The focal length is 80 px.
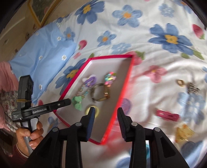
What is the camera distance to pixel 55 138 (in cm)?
5.2

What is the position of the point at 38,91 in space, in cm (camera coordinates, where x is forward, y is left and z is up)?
(47.3, 53.2, -2.0)

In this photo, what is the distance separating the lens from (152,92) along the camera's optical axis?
18.4cm

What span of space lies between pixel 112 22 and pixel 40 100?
697mm

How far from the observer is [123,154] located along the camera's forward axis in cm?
10.9

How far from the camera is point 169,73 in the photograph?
0.184m

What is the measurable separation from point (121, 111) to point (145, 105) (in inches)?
3.86

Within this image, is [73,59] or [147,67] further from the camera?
[73,59]

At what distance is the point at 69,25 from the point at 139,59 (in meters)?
0.685

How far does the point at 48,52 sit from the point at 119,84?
0.785 meters

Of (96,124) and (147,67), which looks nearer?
(96,124)

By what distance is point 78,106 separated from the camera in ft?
0.724

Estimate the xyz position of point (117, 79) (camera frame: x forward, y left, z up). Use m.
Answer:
(0.245, -0.039, 0.029)

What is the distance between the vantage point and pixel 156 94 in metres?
0.173

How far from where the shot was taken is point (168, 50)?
23.7 cm

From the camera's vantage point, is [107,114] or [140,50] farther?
[140,50]

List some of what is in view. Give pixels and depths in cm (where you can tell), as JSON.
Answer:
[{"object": "gold ring", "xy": [180, 82]}, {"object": "yellow ring", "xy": [97, 112]}, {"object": "blue pillow", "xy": [42, 62], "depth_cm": 53.9}, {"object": "pink clip", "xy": [166, 115], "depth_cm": 12.6}, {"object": "amber clip", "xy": [183, 133]}]

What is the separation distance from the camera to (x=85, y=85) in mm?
276
